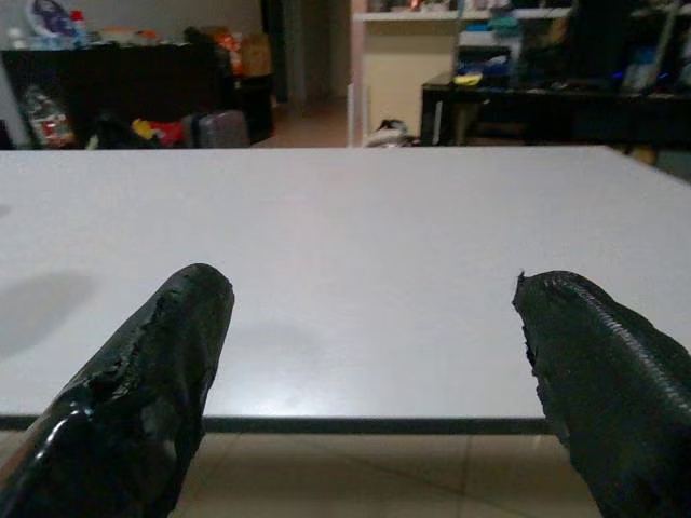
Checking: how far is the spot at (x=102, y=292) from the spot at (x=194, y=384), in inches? 13.0in
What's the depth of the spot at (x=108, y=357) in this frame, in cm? 6.4cm
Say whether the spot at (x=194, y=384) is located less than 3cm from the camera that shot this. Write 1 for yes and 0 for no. 0
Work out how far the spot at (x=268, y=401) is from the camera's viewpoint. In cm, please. 24.8cm
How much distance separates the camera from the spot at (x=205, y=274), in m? 0.093m
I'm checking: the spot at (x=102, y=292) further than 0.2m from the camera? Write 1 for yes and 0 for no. 1
